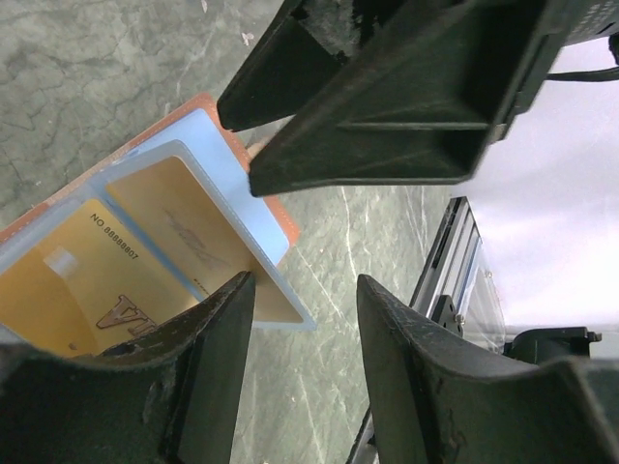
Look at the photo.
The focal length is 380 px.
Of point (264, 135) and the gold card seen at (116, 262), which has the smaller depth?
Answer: The gold card seen at (116, 262)
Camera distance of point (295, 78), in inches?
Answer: 5.9 in
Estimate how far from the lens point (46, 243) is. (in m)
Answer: 0.134 m
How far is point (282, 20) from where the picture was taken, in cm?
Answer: 13.3 cm
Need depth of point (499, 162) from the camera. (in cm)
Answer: 52.2 cm
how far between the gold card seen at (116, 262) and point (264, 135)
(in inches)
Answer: 5.2 in
